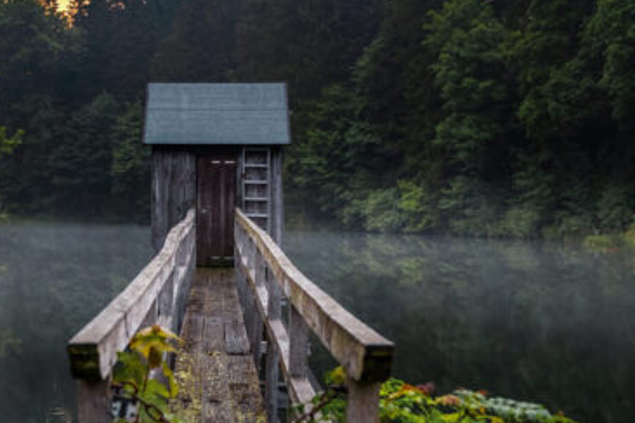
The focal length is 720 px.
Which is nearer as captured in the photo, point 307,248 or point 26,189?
point 307,248

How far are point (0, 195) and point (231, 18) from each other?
22.9 meters

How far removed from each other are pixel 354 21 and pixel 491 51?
13950 millimetres

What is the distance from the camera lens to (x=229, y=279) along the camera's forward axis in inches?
488

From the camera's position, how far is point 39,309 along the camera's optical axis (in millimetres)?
14974

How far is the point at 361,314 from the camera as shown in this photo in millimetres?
13926

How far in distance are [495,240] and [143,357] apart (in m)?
33.0

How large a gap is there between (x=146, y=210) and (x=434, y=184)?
20.6 meters

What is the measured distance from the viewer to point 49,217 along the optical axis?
173 feet

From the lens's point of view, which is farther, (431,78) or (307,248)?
(431,78)

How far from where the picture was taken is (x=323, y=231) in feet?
143

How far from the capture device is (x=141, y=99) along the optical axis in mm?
54271

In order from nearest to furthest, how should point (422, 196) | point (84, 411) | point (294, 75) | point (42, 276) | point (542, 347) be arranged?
1. point (84, 411)
2. point (542, 347)
3. point (42, 276)
4. point (422, 196)
5. point (294, 75)

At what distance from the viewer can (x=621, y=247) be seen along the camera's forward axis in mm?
28765

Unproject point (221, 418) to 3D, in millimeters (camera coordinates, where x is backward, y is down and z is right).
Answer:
(-5054, 1452, -698)

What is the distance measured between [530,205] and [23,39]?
144ft

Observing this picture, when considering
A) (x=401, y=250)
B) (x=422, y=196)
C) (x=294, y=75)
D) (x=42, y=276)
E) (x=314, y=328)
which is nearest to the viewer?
(x=314, y=328)

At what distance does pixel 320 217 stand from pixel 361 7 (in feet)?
48.0

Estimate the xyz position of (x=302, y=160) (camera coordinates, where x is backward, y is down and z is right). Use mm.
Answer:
(-46277, -3317, -1158)

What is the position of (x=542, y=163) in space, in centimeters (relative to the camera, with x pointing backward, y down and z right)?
(-3560, -229, 1026)

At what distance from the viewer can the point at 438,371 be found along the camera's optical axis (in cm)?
993

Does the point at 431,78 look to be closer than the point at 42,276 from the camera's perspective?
No

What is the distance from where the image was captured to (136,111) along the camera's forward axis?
51.9 metres
